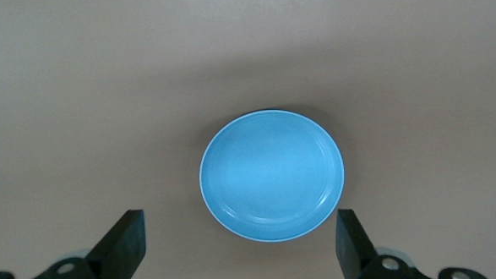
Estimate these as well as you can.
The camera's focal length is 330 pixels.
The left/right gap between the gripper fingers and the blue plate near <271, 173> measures 24 millimetres to the right.
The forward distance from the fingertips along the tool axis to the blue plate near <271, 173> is 300 millimetres.
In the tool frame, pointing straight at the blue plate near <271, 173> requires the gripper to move down.
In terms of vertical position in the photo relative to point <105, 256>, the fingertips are further up.
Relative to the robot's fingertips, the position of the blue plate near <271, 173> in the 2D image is higher.
